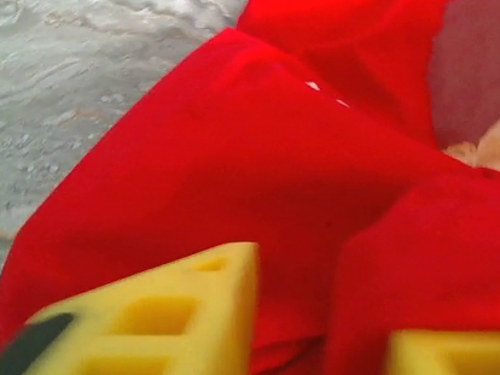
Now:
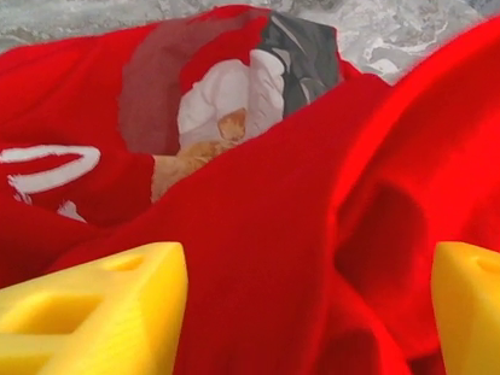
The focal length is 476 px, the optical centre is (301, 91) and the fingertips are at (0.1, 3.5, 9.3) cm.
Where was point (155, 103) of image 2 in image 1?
[481, 52]
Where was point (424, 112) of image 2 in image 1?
out of view
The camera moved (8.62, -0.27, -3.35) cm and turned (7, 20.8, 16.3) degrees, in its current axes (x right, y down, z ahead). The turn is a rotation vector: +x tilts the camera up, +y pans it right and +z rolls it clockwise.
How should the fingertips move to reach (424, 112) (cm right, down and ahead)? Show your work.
Match in image 1: out of view, so can't triangulate
Depth by eye: about 10.9 cm
Right of the camera = (x - centre x) * depth / focal length = (424 - 301) * 10.9 / 476 = 2.8 cm
Down from the camera = (y - centre y) * depth / focal length = (112 - 91) * 10.9 / 476 = 0.5 cm
From the fingertips = (right, down, depth) - fingertips = (2.8, 0.5, 10.9) - (0.1, 3.5, 9.3) = (2.7, -3.0, 1.6) cm
Between the fingers? no
